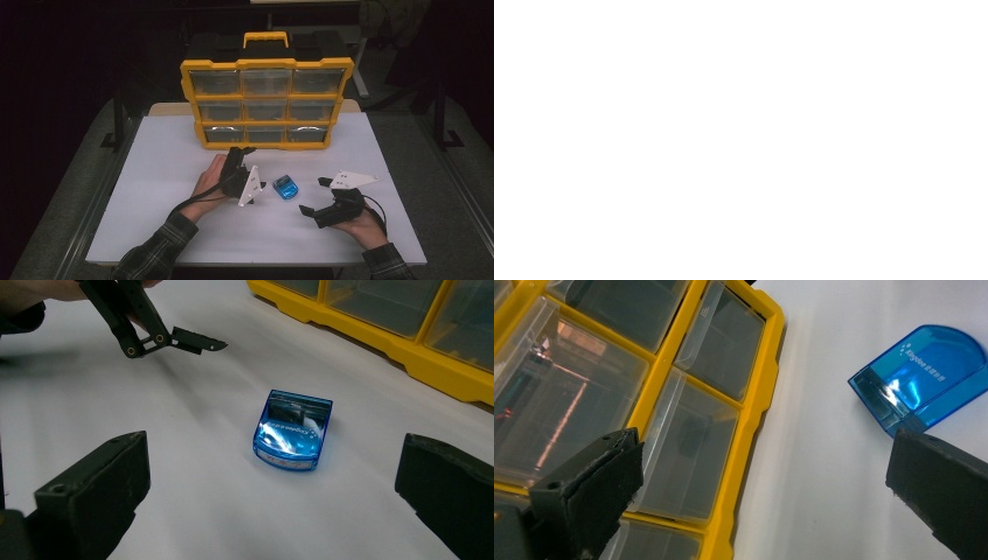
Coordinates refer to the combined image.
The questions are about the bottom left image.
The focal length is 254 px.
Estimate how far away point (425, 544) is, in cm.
14.2
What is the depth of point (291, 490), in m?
0.17
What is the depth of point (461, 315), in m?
0.20
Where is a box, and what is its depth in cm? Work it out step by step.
Pixel: (292, 431)
Opposite edges: (258, 422), (323, 439)
Size in the image = √((323 - 258)² + (439 - 422)²) = 67 px
Actual size ≈ 4.7 cm
Distance from the camera = focal length × actual size / size in the image = 254 × 4.7 / 67 = 17.8 cm
